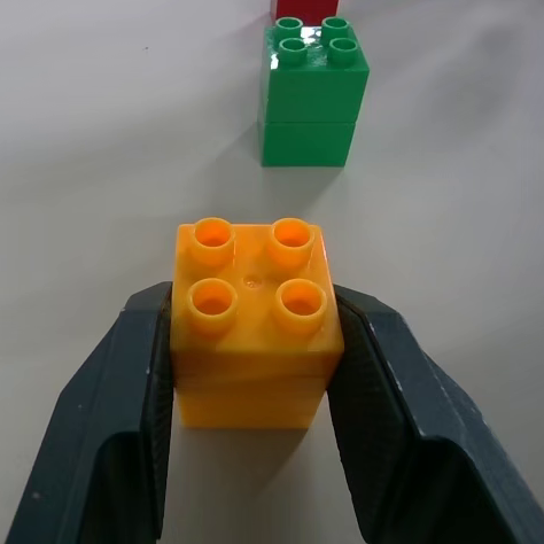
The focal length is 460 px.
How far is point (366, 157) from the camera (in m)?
0.177
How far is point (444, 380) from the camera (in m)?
0.065
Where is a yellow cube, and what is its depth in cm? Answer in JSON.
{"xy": [253, 339], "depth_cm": 7.9}
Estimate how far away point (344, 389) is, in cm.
8.1
